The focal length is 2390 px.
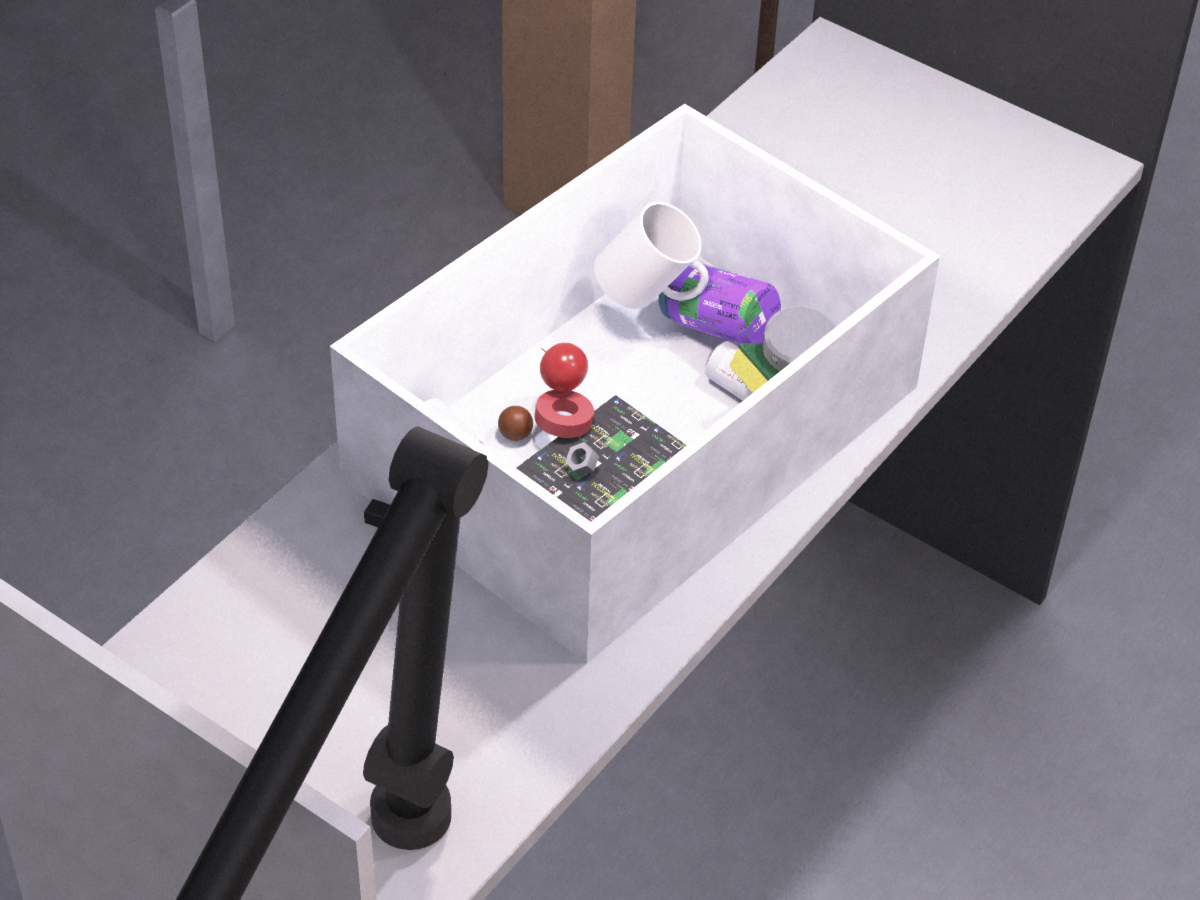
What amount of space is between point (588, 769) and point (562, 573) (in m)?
0.212

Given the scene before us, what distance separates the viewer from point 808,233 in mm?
2935

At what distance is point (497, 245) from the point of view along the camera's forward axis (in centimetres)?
281.0

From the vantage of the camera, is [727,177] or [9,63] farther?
[9,63]

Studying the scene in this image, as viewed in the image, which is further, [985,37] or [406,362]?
[985,37]

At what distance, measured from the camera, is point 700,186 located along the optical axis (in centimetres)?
303.5

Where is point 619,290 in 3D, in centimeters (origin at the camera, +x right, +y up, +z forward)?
(2.4, 19.4, 291.2)

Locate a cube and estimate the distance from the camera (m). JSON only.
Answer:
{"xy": [375, 512], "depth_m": 2.776}

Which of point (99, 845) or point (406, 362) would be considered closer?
point (99, 845)

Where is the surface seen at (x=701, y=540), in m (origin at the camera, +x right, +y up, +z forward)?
(0.115, -0.103, 2.721)

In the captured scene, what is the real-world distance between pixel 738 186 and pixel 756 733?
1107 millimetres

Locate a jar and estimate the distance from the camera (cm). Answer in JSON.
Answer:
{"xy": [723, 305], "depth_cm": 291.3}

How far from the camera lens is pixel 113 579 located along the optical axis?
3.948 meters

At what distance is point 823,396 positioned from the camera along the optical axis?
2.767 metres

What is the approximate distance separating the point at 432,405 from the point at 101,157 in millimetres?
2069

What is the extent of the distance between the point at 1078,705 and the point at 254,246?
1759 mm

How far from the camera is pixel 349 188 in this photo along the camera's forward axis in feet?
15.177

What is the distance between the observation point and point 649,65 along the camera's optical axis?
193.26 inches

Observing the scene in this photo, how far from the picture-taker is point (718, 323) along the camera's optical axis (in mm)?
2925
